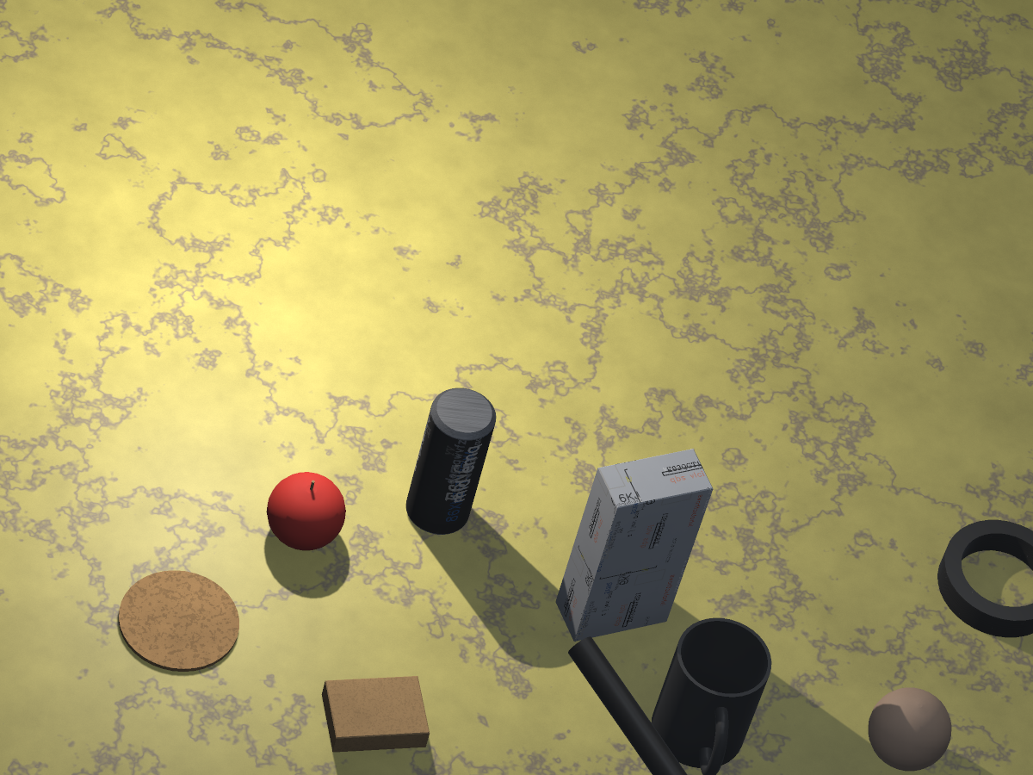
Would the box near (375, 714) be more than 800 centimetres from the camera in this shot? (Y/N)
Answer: N
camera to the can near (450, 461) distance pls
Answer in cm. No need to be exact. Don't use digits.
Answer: three hundred forty-one centimetres
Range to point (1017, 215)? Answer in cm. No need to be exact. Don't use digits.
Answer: three hundred eighty-four centimetres
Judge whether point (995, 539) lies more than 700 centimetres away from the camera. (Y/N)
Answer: N
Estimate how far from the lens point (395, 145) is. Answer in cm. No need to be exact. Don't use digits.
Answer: three hundred seventy-five centimetres
